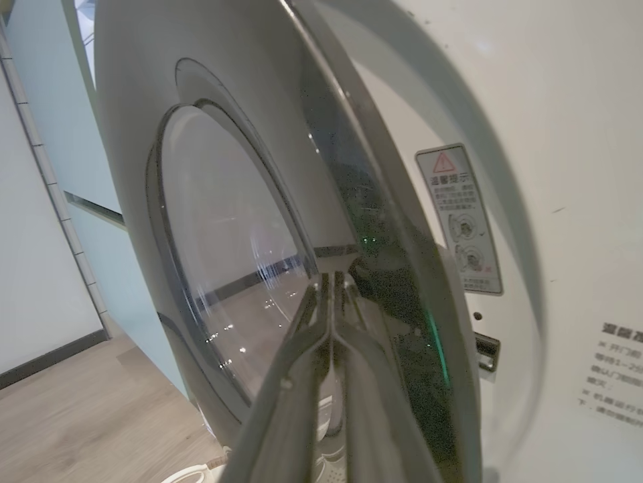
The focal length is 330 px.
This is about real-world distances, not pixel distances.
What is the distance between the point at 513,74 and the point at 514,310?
0.369 feet

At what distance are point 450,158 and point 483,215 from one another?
3.3 centimetres

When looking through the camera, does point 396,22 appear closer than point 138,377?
Yes

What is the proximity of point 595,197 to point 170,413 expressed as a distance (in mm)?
918

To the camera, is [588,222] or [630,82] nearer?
[630,82]

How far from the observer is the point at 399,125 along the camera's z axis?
171 millimetres

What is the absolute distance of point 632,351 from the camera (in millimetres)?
125

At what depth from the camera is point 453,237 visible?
17.5cm

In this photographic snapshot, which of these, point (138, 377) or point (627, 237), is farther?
point (138, 377)

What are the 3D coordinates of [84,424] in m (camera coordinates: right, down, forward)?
(-0.569, 0.439, 0.784)

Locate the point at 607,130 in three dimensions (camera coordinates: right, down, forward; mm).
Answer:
(99, -39, 106)

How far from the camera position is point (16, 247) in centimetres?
95.1

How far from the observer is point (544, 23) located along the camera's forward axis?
108 mm

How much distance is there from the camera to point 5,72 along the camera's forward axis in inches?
31.11

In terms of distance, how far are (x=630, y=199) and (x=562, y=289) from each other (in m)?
0.044

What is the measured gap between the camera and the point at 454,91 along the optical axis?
136mm

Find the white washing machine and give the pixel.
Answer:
(610, 167)

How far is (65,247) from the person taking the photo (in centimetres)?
105.6
